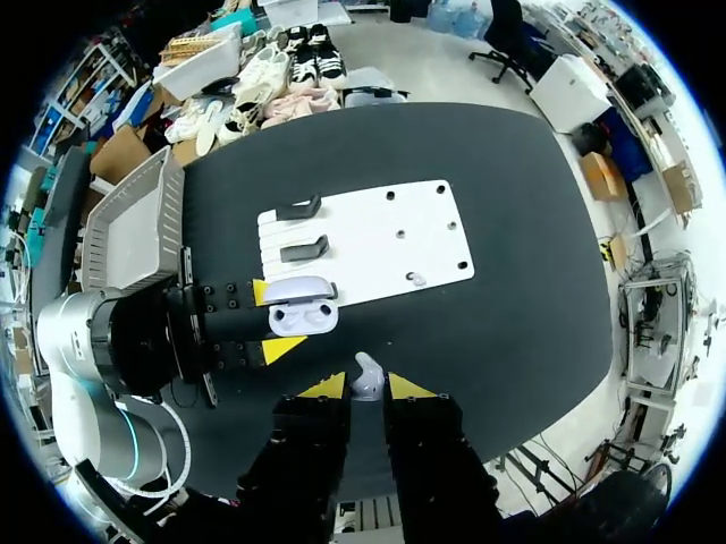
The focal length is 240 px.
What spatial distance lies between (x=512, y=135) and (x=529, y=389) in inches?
20.08

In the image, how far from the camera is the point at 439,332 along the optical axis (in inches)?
12.99

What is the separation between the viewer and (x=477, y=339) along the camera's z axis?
0.331 meters

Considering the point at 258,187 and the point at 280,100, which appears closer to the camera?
the point at 258,187

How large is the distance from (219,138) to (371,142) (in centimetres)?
57.3

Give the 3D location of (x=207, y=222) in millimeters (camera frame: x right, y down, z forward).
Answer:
(-275, -106, 333)

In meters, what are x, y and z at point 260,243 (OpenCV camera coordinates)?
(-0.158, -0.061, 0.324)

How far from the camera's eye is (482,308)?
1.098ft

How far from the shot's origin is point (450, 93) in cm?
124.3

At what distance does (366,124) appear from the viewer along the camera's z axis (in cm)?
35.6

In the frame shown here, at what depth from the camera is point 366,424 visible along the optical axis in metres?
0.317

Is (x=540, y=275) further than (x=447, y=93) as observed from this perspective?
No

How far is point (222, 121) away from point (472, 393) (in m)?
0.982

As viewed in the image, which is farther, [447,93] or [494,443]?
[447,93]

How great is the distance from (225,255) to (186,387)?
250 mm

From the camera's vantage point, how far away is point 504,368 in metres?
0.330

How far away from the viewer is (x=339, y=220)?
0.329 metres

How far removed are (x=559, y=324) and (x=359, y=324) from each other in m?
0.373

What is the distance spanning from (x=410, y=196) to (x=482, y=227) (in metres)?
0.128

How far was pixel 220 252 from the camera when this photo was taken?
1.080 ft

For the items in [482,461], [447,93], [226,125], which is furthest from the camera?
[447,93]

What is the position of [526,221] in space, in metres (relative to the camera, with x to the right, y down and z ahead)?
(0.285, -0.113, 0.350)

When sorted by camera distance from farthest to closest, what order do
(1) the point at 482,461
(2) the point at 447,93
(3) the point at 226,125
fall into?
(2) the point at 447,93 → (3) the point at 226,125 → (1) the point at 482,461
